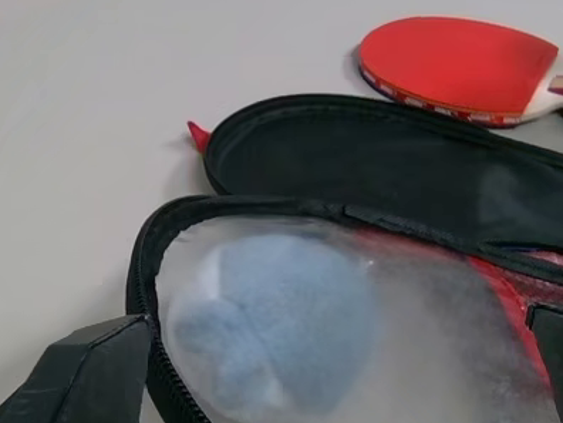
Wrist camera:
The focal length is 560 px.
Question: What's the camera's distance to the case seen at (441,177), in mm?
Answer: 293 millimeters

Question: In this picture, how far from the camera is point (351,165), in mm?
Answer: 282 millimeters

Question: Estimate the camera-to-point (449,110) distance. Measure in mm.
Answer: 362 millimeters

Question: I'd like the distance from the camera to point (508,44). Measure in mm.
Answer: 439 millimeters

